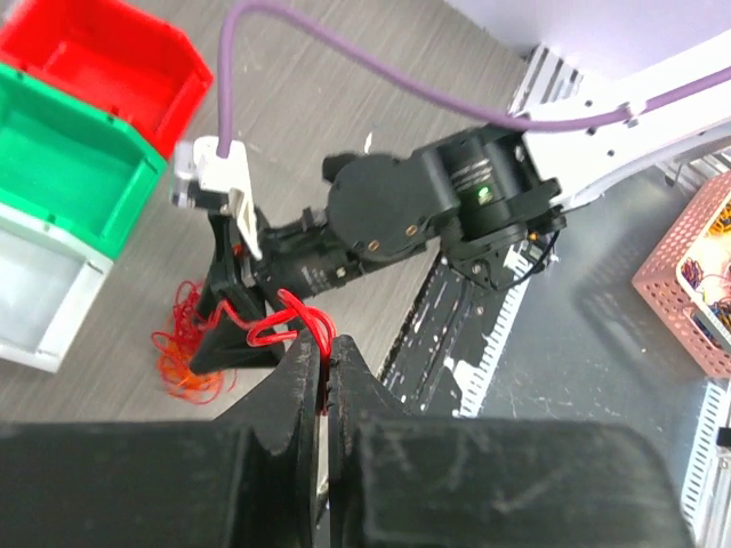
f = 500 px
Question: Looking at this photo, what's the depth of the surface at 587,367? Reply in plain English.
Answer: Depth: 0.704 m.

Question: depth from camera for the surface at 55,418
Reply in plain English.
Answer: Around 0.460 m.

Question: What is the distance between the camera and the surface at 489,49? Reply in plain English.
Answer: The depth is 0.763 m.

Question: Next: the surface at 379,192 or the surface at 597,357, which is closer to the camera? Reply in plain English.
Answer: The surface at 379,192 is nearer the lens.

